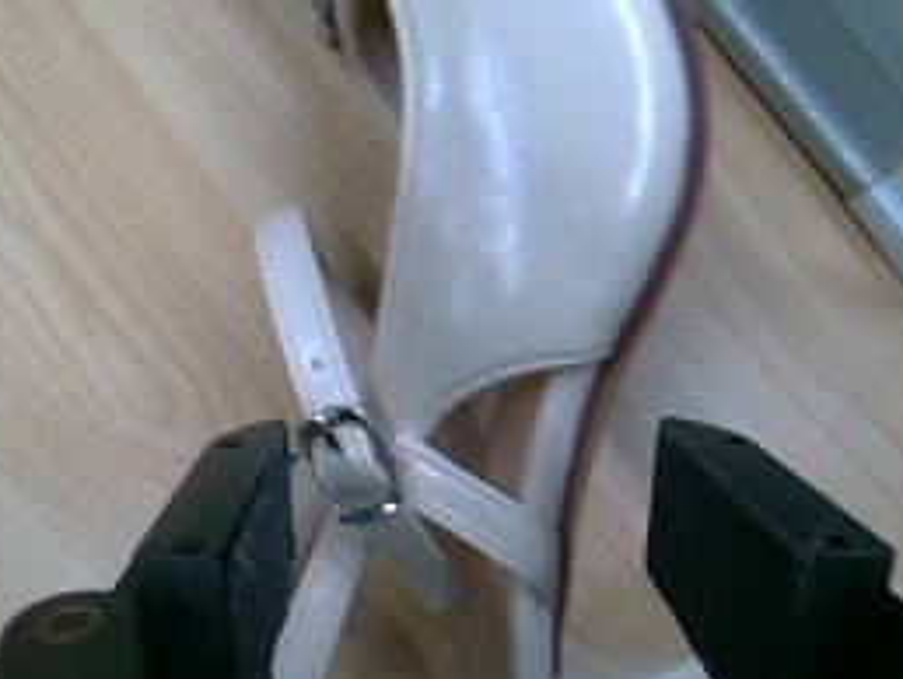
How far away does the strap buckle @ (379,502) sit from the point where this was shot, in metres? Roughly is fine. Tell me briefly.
Somewhere near 0.12 m.
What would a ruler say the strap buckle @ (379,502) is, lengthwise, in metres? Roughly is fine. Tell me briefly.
0.02 m.
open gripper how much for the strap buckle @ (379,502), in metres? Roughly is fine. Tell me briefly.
Just about 0.01 m.
